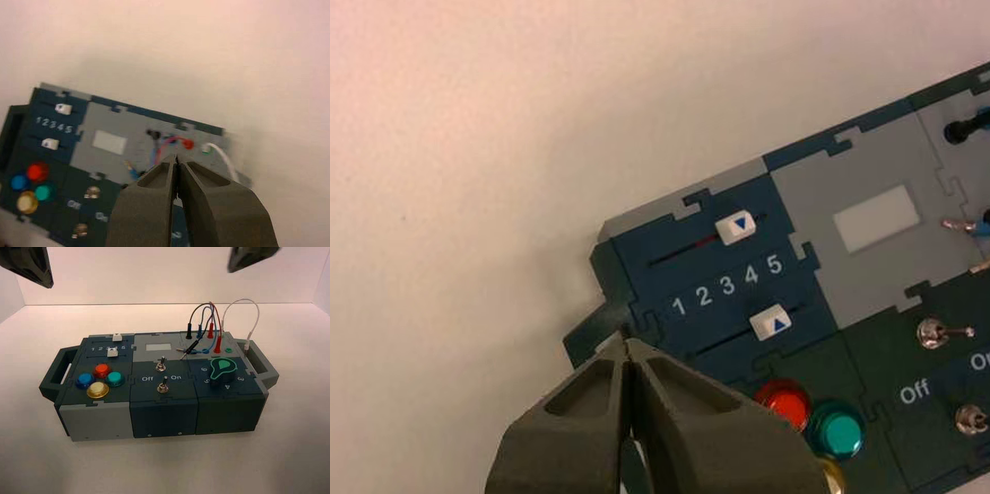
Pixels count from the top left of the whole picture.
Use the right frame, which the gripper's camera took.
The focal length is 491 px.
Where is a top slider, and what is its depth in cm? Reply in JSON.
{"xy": [737, 226], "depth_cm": 26.2}
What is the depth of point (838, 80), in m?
0.379
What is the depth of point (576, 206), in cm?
36.2
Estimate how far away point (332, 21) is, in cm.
36.2
